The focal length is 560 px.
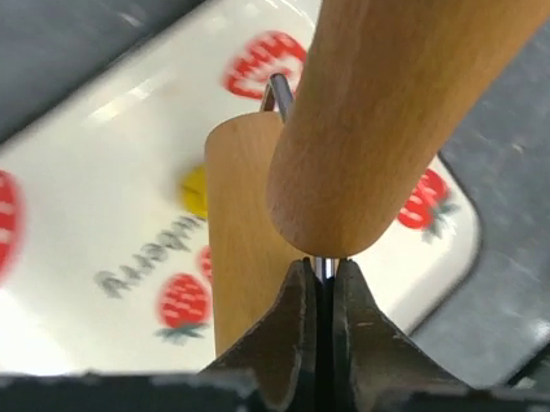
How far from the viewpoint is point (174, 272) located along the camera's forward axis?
361 millimetres

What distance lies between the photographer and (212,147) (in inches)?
7.14

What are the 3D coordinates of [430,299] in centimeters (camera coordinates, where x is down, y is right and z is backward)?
(7.1, 11.7, -41.2)

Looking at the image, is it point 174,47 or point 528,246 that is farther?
point 528,246

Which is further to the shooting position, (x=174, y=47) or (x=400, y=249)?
(x=400, y=249)

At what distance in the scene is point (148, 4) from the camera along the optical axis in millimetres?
356

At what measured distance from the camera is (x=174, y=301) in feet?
1.185

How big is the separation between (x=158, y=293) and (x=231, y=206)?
0.208 meters

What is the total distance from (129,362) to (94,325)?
0.031 m

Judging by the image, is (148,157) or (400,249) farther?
(400,249)

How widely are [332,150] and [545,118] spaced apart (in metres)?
0.421

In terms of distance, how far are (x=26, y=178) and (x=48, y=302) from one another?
7.3 cm

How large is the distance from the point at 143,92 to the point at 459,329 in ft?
0.940

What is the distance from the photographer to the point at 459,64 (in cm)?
6.4

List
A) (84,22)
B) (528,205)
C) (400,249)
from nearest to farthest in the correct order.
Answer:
(84,22) < (400,249) < (528,205)

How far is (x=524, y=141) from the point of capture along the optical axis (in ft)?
1.433

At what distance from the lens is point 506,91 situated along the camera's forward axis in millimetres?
431

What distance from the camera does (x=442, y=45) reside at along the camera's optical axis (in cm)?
6.1

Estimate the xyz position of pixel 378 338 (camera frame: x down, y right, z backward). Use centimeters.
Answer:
(2.2, 1.7, -9.2)

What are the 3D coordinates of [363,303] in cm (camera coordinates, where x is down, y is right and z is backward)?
(1.9, 1.8, -11.1)

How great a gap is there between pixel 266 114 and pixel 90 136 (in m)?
0.200

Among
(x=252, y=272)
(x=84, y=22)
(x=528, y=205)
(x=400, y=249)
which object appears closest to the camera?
(x=252, y=272)

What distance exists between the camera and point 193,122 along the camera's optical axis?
1.188 ft
